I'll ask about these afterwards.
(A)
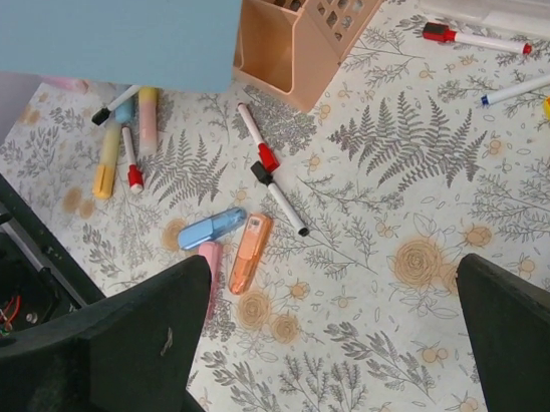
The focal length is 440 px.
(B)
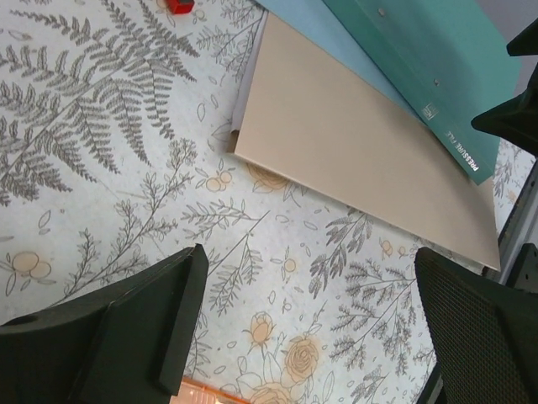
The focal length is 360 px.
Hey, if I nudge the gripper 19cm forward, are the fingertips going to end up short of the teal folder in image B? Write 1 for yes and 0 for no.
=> 1
